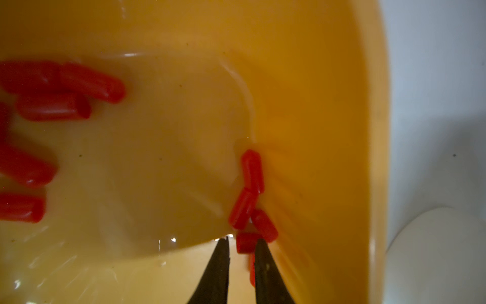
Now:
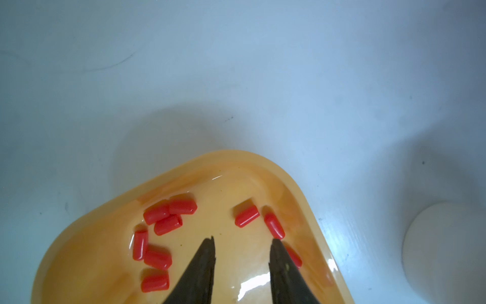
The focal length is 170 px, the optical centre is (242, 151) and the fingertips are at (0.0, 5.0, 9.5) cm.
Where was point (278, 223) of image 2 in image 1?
[258, 169]
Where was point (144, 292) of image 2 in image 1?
out of view
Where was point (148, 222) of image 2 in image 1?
[8, 86]
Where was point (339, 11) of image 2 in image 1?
out of view
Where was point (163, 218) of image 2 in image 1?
[42, 88]
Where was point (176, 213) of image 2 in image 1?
[75, 89]
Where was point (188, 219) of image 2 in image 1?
[105, 114]
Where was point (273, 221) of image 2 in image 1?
[253, 162]
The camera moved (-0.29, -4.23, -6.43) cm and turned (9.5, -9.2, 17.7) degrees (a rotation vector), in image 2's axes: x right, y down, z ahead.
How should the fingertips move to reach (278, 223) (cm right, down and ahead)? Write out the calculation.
In image 1: (258, 169)
Lens distortion: small, but non-square pixels can throw off triangulation
Estimated depth ≈ 15.8 cm
Right of the camera ≈ 3.3 cm
Down from the camera ≈ 6.3 cm
From the fingertips = (right, down, depth) − fingertips = (3.3, 6.3, 15.8) − (0.0, 5.0, 9.5) = (3.3, 1.3, 6.3) cm
Would the fingertips close on that exact spot? no
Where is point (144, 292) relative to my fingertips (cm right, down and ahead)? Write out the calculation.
In image 1: out of view, so can't triangulate
Estimated depth ≈ 15.0 cm
Right of the camera ≈ -8.7 cm
Down from the camera ≈ 11.7 cm
From the fingertips = (right, down, depth) − fingertips = (-8.7, 11.7, 15.0) − (0.0, 5.0, 9.5) = (-8.7, 6.7, 5.5) cm
Would the fingertips close on that exact spot? no
